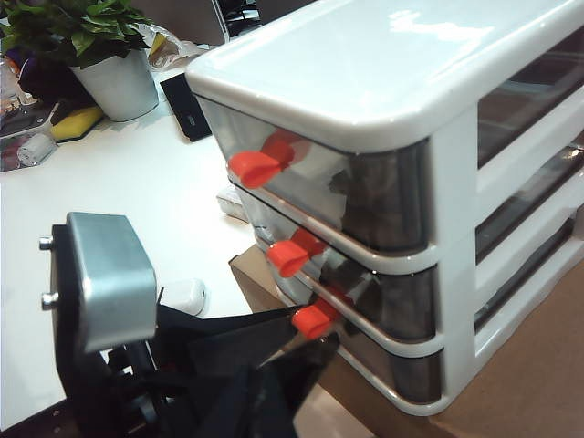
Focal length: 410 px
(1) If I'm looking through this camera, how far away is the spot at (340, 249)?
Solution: around 15.4 cm
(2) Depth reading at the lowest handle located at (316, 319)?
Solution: around 21.8 cm
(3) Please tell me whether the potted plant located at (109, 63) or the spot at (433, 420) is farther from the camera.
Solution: the potted plant located at (109, 63)
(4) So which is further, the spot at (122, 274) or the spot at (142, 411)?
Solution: the spot at (142, 411)
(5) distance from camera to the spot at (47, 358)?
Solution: around 41.3 cm
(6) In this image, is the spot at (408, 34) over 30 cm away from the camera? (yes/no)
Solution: no
